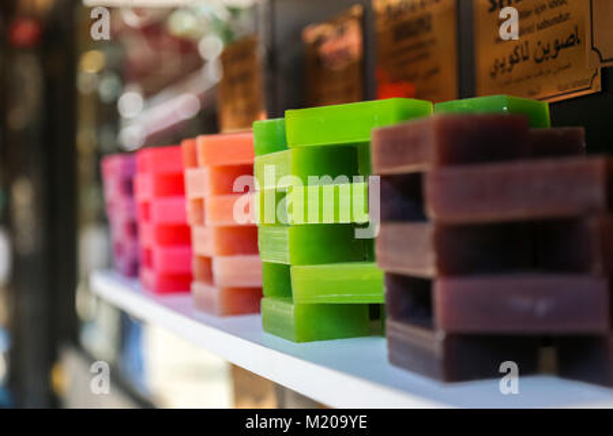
(1) What's the distance from my viewpoint to the green soap bar at pixel [349, 121] in cm? Round it. Spell it out.
Solution: seventy-one centimetres
(2) In this photo, does the handmade soap at pixel [448, 142] lie less than 30 centimetres from the point the shot was taken from?
Solution: no
(3) how far between the green soap bar at pixel [349, 121] and the pink soap bar at pixel [226, 300]
In cm, please. Round it. Spell it out.
Solution: twenty-one centimetres
(4) Say which is nearer to the lens: the stack of purple soap at pixel [121, 211] or the stack of pink soap at pixel [222, 224].
Solution: the stack of pink soap
(5) Which is the closer of the two, the surface at [180, 353] or the pink soap bar at pixel [226, 300]?
Solution: the pink soap bar at pixel [226, 300]
(6) Estimate the camera's range to the surface at [222, 209]. In cm, please. Round it. Spell it out.
Solution: eighty-five centimetres
(7) Find the distance between the handmade soap at pixel [448, 142] and the stack of purple soap at pixel [121, 211]. In cm, please. Round it. Spell it out.
Solution: sixty centimetres
(8) Which object, the surface at [210, 290] or the surface at [450, 327], has more distance to the camera?
Solution: the surface at [210, 290]
